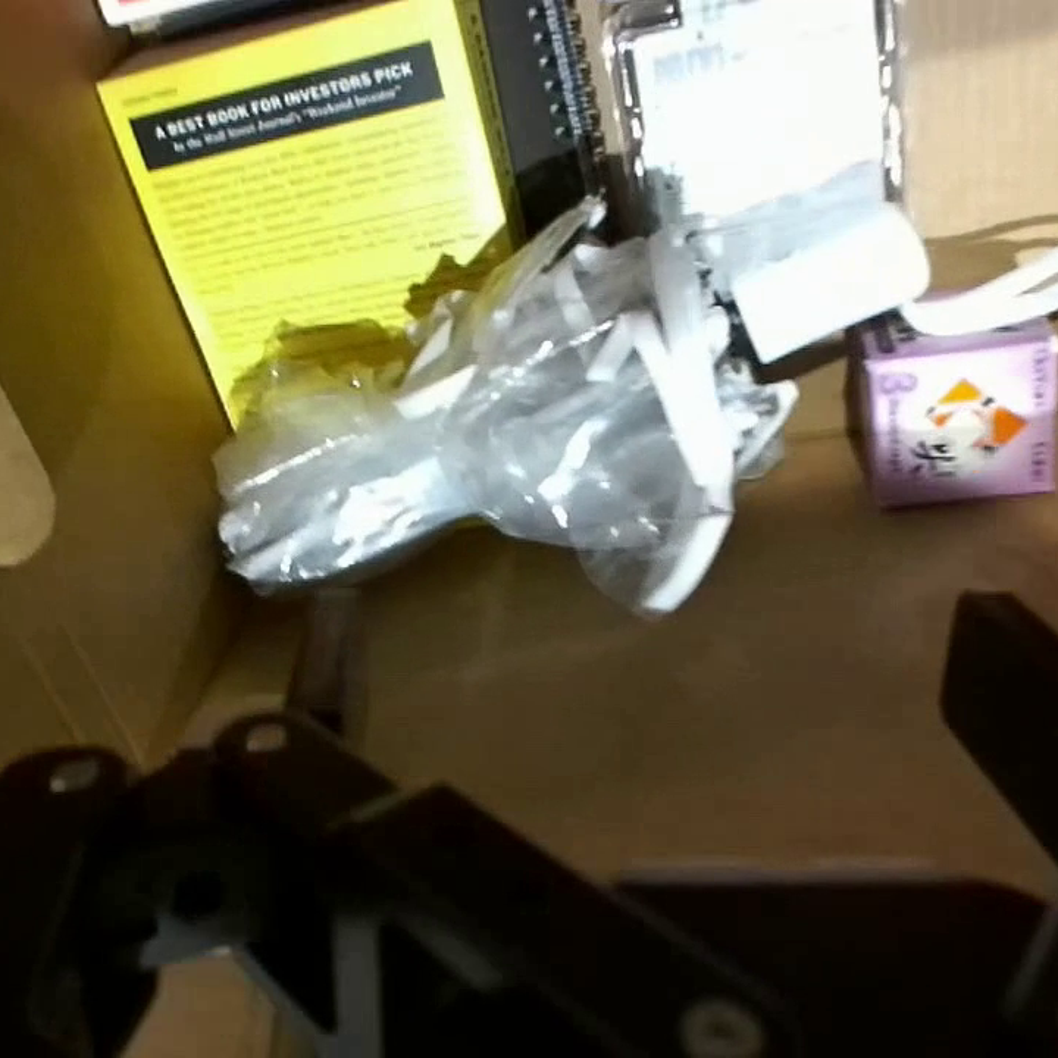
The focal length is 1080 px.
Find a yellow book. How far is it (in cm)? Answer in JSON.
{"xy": [309, 127], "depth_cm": 40.0}
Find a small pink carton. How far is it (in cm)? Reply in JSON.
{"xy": [961, 391], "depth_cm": 38.8}
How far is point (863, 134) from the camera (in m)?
0.387
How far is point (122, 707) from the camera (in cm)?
37.4
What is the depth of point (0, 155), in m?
0.350
